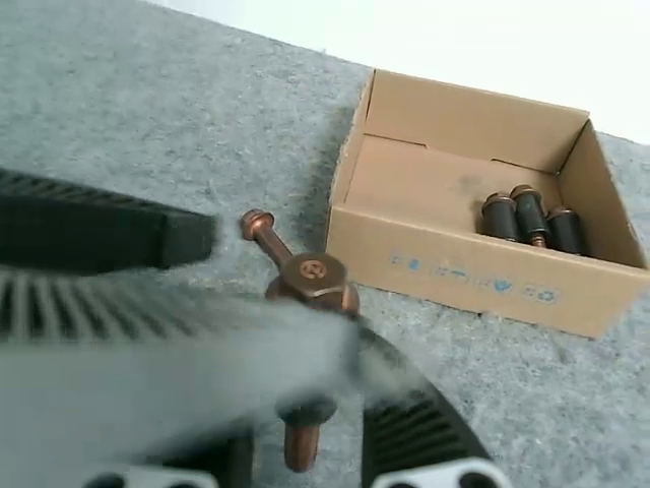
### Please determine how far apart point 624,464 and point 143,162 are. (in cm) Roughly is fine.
31

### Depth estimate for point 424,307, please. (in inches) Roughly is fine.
10

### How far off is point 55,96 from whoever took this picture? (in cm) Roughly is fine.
34

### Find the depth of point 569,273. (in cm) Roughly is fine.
21

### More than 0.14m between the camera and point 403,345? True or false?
True

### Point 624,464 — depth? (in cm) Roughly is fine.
20

